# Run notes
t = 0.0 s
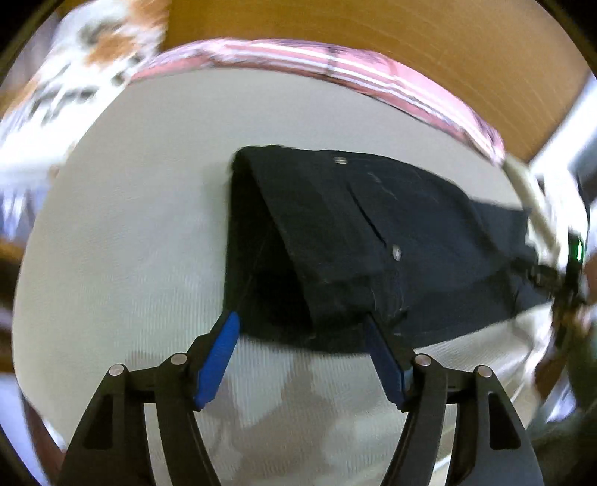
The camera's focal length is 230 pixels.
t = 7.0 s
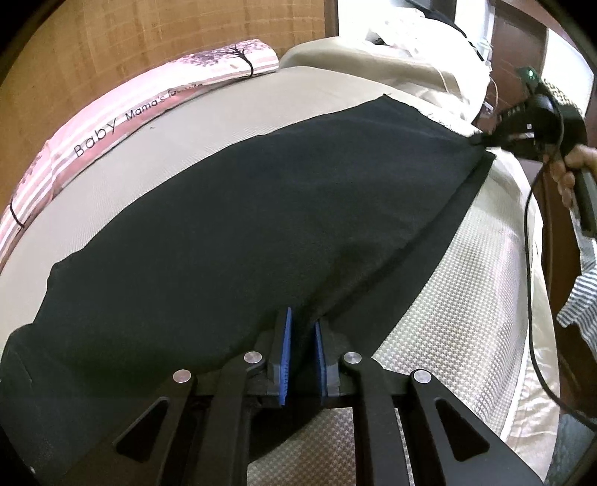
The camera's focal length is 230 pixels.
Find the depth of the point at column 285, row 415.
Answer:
around 3.7 inches
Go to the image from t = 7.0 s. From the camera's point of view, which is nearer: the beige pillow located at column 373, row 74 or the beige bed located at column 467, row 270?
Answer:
the beige bed
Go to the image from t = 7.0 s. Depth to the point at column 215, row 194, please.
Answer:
around 6.9 inches
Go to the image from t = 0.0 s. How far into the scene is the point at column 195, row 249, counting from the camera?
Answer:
around 7.0 inches
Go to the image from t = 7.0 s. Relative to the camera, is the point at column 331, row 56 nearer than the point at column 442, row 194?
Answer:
no
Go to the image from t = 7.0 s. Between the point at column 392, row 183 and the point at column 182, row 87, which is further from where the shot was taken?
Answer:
the point at column 182, row 87
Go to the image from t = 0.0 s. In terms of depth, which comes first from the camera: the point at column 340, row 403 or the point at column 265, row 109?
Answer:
the point at column 340, row 403
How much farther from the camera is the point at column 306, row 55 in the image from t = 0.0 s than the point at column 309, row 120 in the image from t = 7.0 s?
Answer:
2.7 inches
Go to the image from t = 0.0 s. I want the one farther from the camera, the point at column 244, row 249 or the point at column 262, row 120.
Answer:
the point at column 262, row 120
